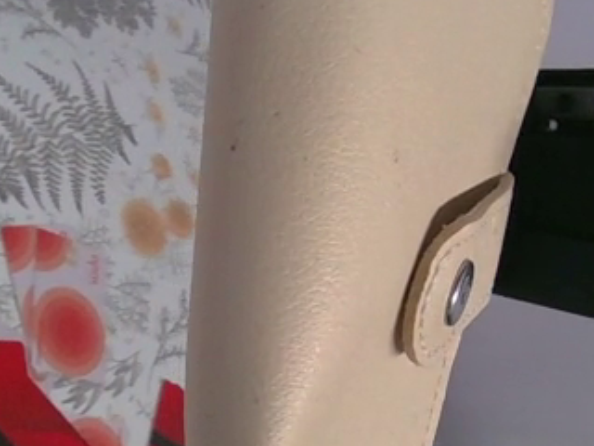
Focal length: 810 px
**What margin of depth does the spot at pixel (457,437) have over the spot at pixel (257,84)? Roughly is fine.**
Relative to the camera, the spot at pixel (457,437) is deeper than the spot at pixel (257,84) by 77 cm.

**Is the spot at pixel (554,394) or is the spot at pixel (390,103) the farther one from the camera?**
Of the spot at pixel (554,394) and the spot at pixel (390,103), the one farther from the camera is the spot at pixel (554,394).

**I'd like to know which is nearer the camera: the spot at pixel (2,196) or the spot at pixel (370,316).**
Comparing the spot at pixel (2,196) and the spot at pixel (370,316), the smaller distance from the camera belongs to the spot at pixel (370,316).

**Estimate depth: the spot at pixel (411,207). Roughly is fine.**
Measured from the camera, the spot at pixel (411,207) is 11 cm away.

